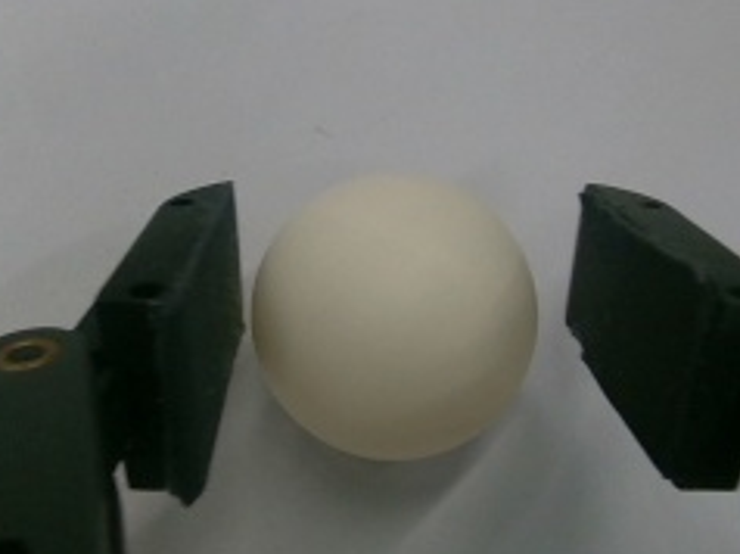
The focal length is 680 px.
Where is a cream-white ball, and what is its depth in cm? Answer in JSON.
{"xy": [396, 315], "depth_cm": 8.1}
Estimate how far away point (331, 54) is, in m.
0.14
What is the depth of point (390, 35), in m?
0.14
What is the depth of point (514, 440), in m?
0.11
